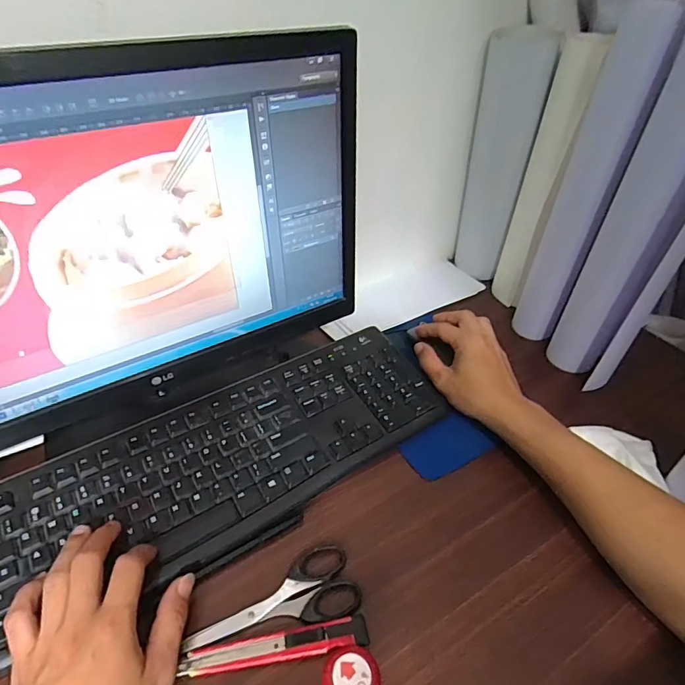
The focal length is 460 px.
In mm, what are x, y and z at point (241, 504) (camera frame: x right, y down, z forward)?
(-90, 145, 407)

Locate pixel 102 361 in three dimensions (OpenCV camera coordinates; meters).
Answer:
(-0.204, 0.016, 0.388)

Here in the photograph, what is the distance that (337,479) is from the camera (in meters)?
0.441

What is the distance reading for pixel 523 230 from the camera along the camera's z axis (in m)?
0.604

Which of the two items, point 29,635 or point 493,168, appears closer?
point 29,635

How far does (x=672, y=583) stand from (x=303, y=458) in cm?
30.9

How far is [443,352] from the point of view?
1.761 ft

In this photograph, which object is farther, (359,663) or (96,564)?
(96,564)

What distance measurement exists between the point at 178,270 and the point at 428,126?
406 mm

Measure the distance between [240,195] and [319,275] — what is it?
0.124 meters

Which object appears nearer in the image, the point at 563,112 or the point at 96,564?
the point at 96,564

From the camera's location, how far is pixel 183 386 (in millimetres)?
521

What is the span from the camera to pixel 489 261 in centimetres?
68.5

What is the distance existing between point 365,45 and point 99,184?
425mm

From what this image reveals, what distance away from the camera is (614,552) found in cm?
37.9

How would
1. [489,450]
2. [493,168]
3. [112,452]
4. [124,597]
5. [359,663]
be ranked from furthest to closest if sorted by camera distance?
[493,168], [489,450], [112,452], [124,597], [359,663]

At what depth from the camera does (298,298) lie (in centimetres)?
47.0

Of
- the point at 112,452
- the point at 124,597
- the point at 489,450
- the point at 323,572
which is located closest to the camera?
the point at 124,597

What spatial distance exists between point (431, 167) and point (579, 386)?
348 mm

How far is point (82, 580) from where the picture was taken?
12.39 inches

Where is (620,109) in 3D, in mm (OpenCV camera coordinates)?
(259, -216, 424)

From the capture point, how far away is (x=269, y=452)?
442 mm

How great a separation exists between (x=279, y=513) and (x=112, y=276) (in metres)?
0.245
